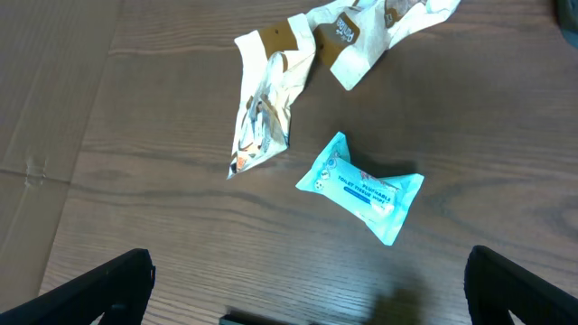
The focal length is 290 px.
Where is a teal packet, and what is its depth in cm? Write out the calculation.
Position in the image: (374, 198)
Edges: (314, 162), (407, 212)
Apparent size = sqrt((407 - 314)**2 + (212 - 162)**2) = 106 px
Actual size ~ 11.8 cm
Depth = focal length * actual size / apparent size = 290 * 11.8 / 106 = 32.3 cm
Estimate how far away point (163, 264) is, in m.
0.422
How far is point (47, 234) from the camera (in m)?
0.488
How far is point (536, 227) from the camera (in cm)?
30.1
